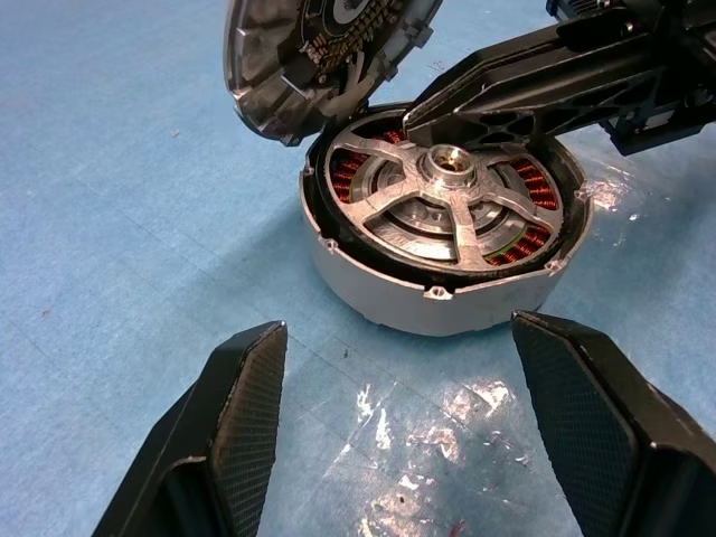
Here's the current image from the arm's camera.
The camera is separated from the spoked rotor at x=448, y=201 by 5.1 inches.
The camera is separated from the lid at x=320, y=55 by 5.0 inches.
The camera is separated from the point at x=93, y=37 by 9.8 inches.
